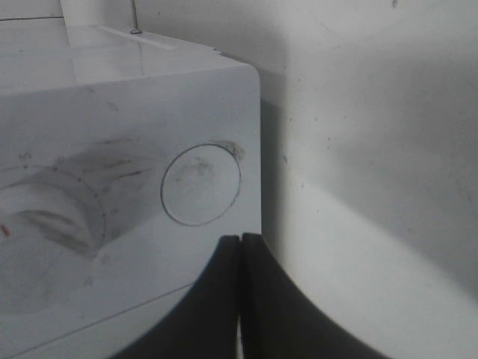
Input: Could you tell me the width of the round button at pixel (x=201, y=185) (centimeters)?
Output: 3.6 cm or so.
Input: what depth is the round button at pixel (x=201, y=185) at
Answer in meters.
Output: About 0.153 m from the camera.
